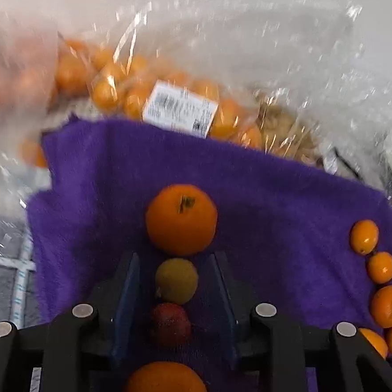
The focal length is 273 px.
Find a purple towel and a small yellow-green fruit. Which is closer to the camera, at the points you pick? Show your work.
Purple towel: pixel (266, 201), depth ≈ 22.0 cm
Small yellow-green fruit: pixel (177, 280), depth ≈ 13.5 cm
Comparison: 13.5 < 22.0
Closer to the camera: small yellow-green fruit
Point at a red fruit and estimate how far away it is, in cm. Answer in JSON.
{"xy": [170, 323], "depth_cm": 12.3}
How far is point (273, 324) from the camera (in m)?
0.07
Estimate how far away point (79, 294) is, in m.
0.10
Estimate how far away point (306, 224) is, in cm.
22.3
